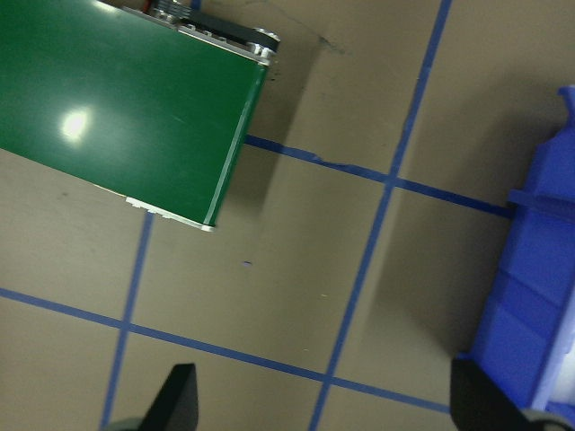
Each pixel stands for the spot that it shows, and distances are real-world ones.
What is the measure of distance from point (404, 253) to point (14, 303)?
17.20 inches

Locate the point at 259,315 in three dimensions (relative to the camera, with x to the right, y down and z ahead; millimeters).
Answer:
(-38, 115, 462)

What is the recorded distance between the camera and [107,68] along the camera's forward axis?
13.84 inches

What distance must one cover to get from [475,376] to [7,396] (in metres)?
0.554

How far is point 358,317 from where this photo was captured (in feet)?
1.512

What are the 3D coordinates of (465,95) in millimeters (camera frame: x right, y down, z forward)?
(175, -119, 419)

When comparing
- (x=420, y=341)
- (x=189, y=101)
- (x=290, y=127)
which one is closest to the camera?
(x=189, y=101)

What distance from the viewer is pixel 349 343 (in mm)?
466

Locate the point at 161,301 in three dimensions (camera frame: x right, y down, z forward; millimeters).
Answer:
(-146, 98, 460)

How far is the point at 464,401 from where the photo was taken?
0.134 m

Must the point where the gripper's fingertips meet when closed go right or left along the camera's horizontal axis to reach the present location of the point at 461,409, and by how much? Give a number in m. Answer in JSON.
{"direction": "right", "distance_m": 0.045}

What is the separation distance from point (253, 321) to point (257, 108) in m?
0.232

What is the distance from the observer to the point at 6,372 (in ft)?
1.569

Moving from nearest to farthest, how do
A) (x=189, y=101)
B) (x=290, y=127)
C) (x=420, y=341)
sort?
(x=189, y=101) → (x=290, y=127) → (x=420, y=341)

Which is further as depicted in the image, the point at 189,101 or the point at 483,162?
the point at 483,162

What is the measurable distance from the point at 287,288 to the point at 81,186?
0.809 ft

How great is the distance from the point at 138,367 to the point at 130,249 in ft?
0.459

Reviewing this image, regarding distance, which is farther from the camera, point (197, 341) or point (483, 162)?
point (197, 341)

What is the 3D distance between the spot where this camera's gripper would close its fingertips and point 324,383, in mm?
345

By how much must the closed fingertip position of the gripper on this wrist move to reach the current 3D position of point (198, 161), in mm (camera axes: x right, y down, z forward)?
(-94, -105, 203)

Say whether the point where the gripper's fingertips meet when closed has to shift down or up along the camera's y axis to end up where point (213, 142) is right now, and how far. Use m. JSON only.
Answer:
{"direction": "up", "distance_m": 0.121}

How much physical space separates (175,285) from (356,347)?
21.3 centimetres

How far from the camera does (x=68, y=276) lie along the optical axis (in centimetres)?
45.7

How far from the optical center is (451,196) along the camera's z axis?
0.438 metres

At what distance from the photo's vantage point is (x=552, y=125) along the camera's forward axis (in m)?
0.424

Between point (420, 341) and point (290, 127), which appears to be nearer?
point (290, 127)

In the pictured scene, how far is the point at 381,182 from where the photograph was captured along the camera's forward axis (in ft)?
1.429
